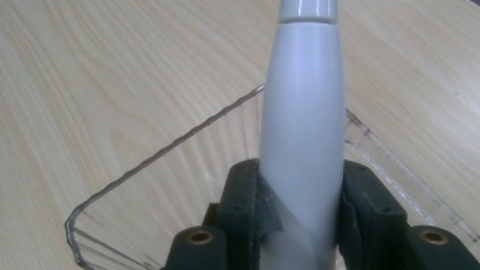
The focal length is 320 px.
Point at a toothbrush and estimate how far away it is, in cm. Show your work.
Pixel: (301, 152)
Edge pixels: (259, 163), (342, 164)
Apparent size = √((342 − 259)² + (164 − 163)²) = 83 px
True size ≈ 2.3 cm
Depth = focal length × true size ÷ apparent size = 320 × 2.3 ÷ 83 = 8.9 cm
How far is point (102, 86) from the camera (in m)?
0.255
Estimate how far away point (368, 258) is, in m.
0.074
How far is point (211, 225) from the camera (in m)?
0.077
